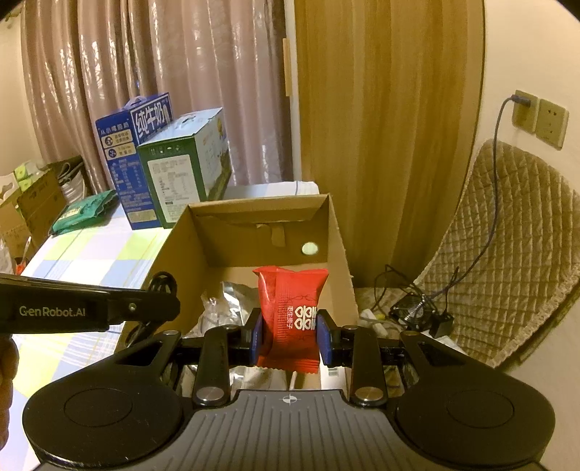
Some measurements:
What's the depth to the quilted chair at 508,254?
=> 44.9 centimetres
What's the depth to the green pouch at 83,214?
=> 58.2 centimetres
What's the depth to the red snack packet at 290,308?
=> 13.9 centimetres
